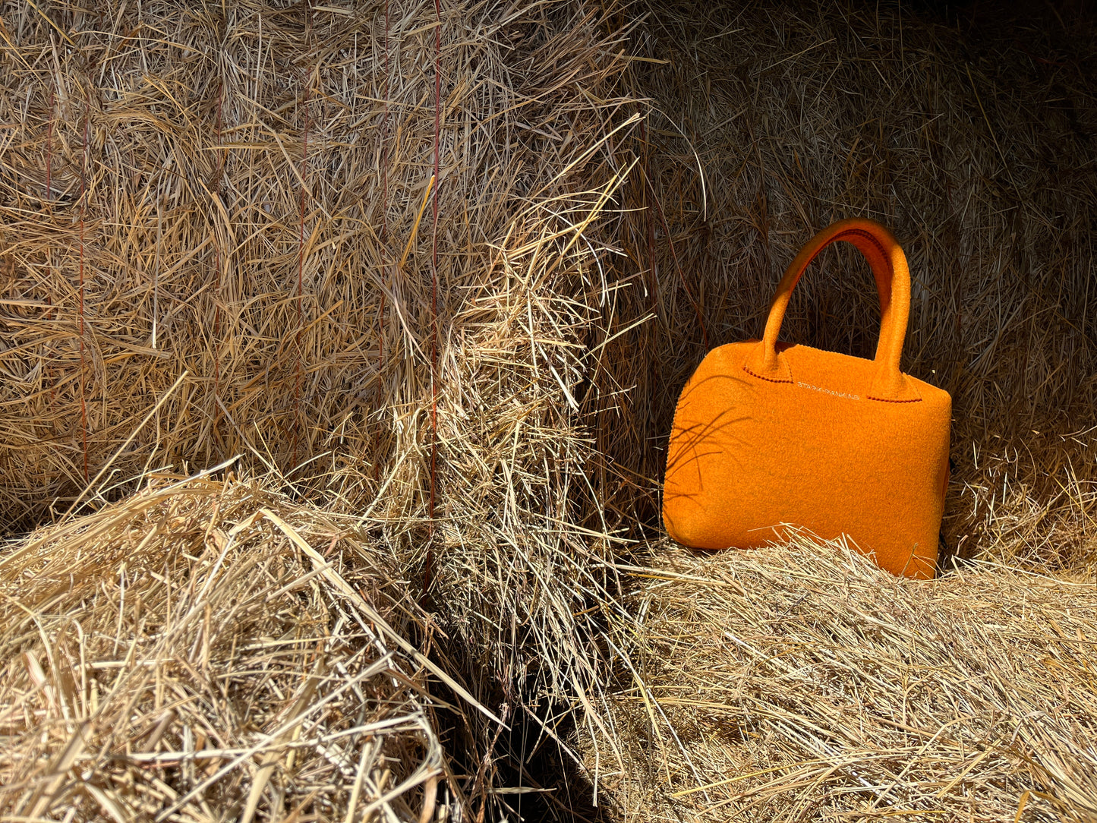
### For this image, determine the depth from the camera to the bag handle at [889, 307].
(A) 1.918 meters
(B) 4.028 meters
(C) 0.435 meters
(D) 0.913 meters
(D)

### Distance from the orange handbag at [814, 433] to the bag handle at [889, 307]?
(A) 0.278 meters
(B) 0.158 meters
(B)

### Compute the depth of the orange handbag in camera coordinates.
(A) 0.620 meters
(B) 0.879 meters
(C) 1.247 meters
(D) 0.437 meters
(B)

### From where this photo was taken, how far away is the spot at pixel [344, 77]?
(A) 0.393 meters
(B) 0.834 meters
(B)

